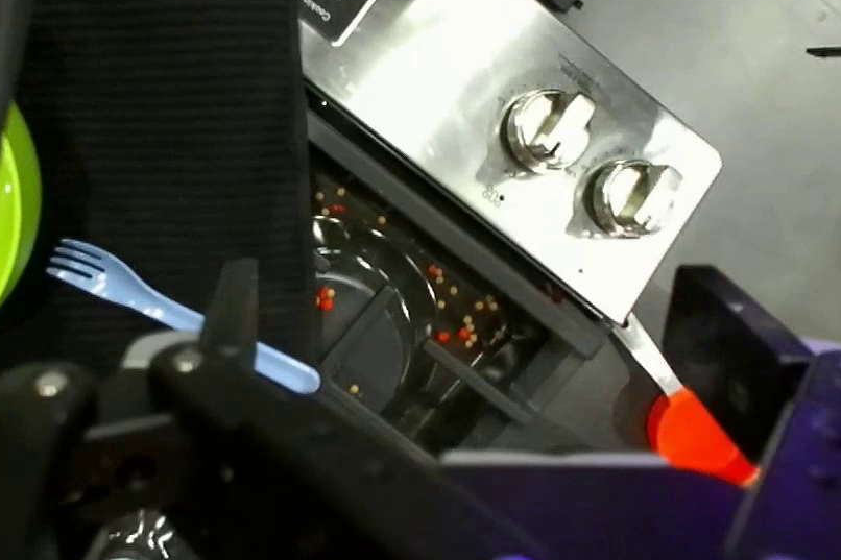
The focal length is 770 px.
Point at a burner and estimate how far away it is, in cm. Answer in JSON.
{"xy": [374, 291], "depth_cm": 50.7}
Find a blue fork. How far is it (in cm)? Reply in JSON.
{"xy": [81, 265], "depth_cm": 44.7}
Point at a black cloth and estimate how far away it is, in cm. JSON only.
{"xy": [161, 86], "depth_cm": 42.8}
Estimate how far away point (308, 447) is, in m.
0.088
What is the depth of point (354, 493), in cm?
8.1
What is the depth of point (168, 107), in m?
0.430
